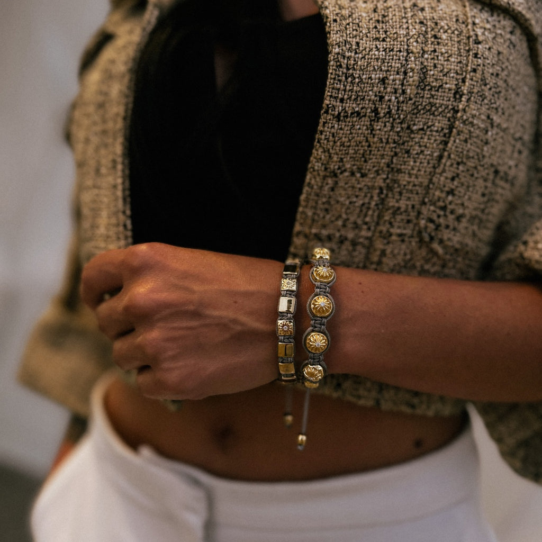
### So how far is the dangling cord end located at (304, 423) from the gold beaded bracelet located at (317, 329)?
A) 51 millimetres
B) 90 millimetres
A)

### Is the camera more than 200 millimetres away from the gold beaded bracelet located at (317, 329)?
A) No
B) Yes
B)

### If I'm looking through this camera, how far away is the dangling cord end located at (304, 423)?
A) 106 millimetres
B) 305 millimetres
C) 180 millimetres
B)

### What depth would a depth sensor at the camera report for the surface at (479, 46)?
A) 164 millimetres
B) 292 millimetres
B)

### Where along the depth axis is the surface at (225, 75), counting from the camera?
A) 312 millimetres
B) 559 millimetres
A)

### Say the depth of the surface at (385, 310).
A) 174 millimetres
B) 106 millimetres
C) 285 millimetres
C)

